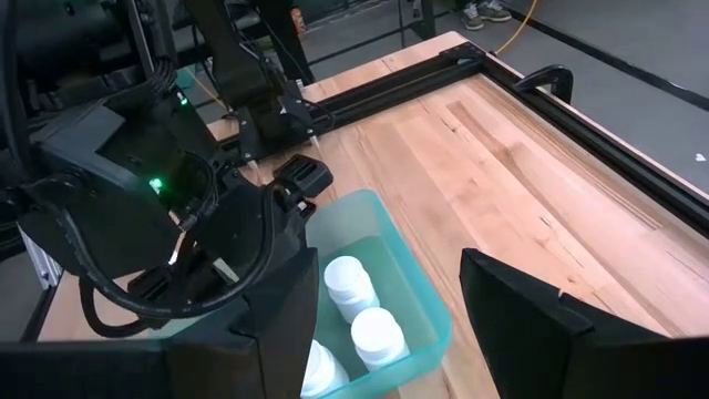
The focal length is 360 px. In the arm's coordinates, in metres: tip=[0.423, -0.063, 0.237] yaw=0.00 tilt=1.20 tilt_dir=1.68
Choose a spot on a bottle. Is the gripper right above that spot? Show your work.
Bottle: pixel (350, 288)
Spot straight below the gripper: below the image
Error right in the image ≈ -0.068 m
Error up in the image ≈ 0.105 m
Image right, in the arm's axes = (cos(yaw), sin(yaw)) = (cos(0.00), sin(0.00)) = (1.000, 0.000)
Image up, in the arm's axes = (-sin(yaw), cos(yaw)) = (0.000, 1.000)
Move = error right × image right + error up × image up = -0.068 × (1.000, 0.000) + 0.105 × (0.000, 1.000) = (-0.068, 0.105) m
Goal = tip + move = (0.423, -0.063) + (-0.068, 0.105) = (0.355, 0.042) m
Distance to move = √((-0.068)² + 0.105²) = 0.125 m
Lined up (within 0.02 m)? 0.125 ≥ 0.02, so no
